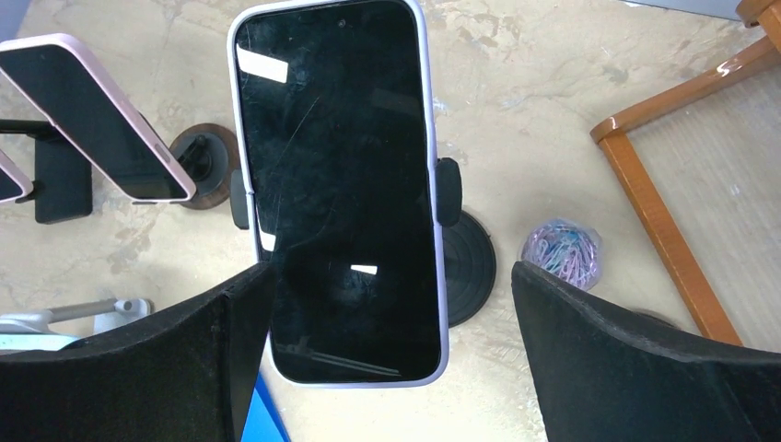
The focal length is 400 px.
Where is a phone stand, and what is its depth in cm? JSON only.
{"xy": [61, 193], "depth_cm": 45.1}
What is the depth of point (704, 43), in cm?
34.0
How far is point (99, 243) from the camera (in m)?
0.44
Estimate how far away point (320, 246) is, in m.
0.15
